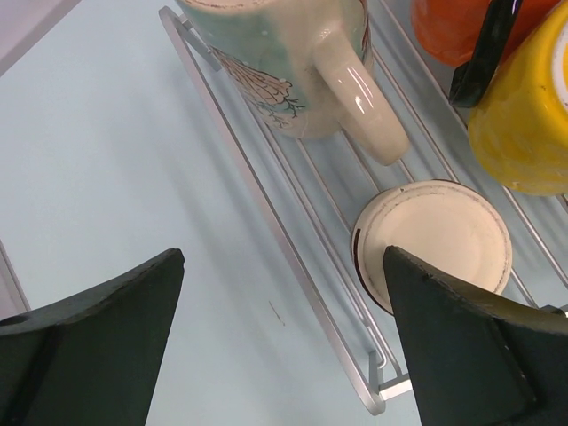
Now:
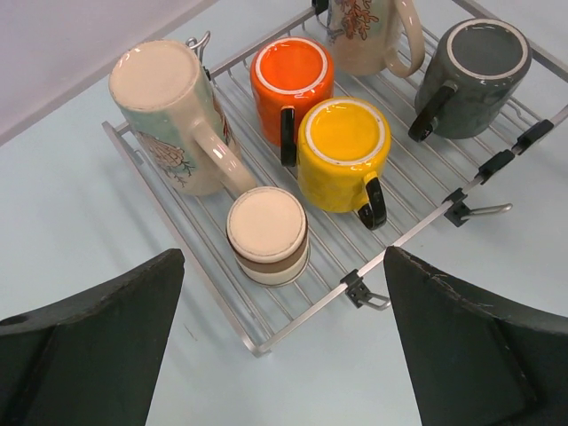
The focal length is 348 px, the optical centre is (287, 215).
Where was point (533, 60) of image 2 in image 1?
out of view
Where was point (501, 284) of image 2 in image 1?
out of view
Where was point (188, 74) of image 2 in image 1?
out of view
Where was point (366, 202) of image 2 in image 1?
out of view
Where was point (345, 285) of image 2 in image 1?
hidden
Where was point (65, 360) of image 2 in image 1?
on the gripper
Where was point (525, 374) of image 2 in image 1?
on the gripper
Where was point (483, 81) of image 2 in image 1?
out of view
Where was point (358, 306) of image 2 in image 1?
hidden
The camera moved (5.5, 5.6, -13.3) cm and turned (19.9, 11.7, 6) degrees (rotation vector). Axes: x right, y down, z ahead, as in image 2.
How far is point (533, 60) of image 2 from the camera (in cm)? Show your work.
Match in image 1: out of view, so can't triangulate
Estimated depth ~ 46.3 cm
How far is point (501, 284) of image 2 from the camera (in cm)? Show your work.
Match in image 1: out of view, so can't triangulate
Estimated depth ~ 37.2 cm
